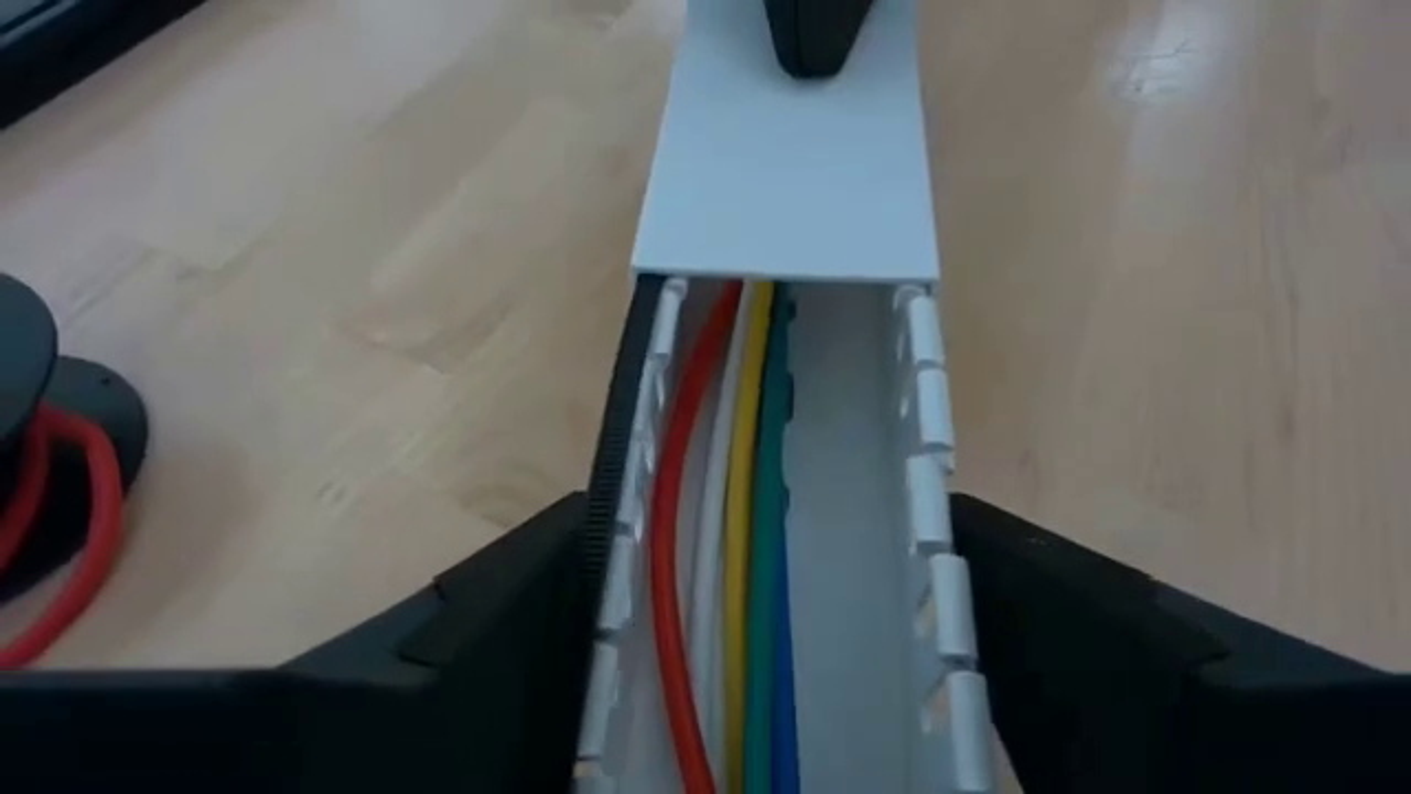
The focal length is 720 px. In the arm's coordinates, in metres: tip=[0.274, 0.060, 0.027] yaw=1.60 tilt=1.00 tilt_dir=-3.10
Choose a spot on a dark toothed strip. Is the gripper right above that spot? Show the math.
Dark toothed strip: at (625, 442)
Spot straight below the gripper: (772, 573)
Offset right in the image ≈ -0.021 m
Offset up in the image ≈ 0.005 m
Image right, in the arm's axes = (cos(yaw), sin(yaw)) = (cos(1.60), sin(1.60)) = (-0.029, 1.000)
Image up, in the arm's axes = (-sin(yaw), cos(yaw)) = (-1.000, -0.029)
Move = offset right × image right + offset up × image up = -0.021 × (-0.029, 1.000) + 0.005 × (-1.000, -0.029) = (-0.004, -0.021) m
Target = tip + move = (0.274, 0.060) + (-0.004, -0.021) = (0.270, 0.039) m
Distance to move = √((-0.004)² + (-0.021)²) = 0.021 m
Lined up (within 0.02 m)? 0.021 ≥ 0.02, so no
